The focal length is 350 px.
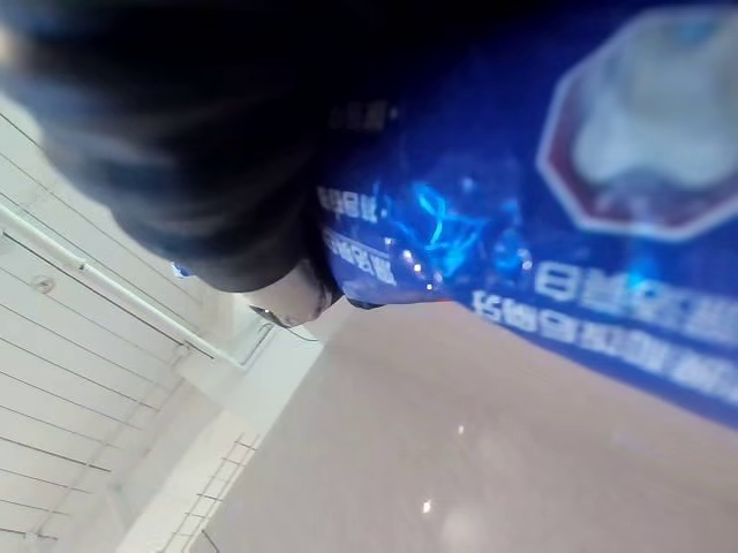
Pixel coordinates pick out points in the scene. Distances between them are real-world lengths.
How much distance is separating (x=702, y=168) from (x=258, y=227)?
0.064m

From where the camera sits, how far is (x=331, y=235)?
0.079 meters

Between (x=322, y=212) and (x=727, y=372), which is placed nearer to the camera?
(x=727, y=372)

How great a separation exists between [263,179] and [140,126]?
1.9 cm

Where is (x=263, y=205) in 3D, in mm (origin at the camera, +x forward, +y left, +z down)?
(66, 18, -16)

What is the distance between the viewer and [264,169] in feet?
0.199

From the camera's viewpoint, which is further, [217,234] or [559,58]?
[217,234]

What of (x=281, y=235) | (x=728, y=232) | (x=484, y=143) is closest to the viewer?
(x=728, y=232)

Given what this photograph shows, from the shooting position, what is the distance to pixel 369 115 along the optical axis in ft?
0.202

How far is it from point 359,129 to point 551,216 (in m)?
0.036

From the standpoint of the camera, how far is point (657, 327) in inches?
1.56

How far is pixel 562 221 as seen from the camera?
1.80 inches

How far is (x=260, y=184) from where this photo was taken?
0.062 meters

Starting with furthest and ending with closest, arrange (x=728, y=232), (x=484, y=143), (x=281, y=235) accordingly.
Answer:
(x=281, y=235)
(x=484, y=143)
(x=728, y=232)

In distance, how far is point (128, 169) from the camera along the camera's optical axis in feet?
0.176

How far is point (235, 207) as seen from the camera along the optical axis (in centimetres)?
6.3

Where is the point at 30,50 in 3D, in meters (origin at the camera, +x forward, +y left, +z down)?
(0.040, 0.038, -0.028)

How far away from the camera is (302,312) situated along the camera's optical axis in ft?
0.328

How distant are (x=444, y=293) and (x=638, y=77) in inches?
1.47

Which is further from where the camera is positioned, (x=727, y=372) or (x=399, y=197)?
(x=399, y=197)

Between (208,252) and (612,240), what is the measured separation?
2.65 inches

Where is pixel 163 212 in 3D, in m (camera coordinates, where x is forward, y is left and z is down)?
(0.060, 0.034, -0.013)
